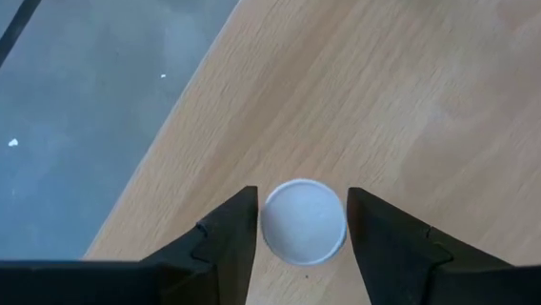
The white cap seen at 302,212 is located 14 millimeters from the end effector's fingertips.
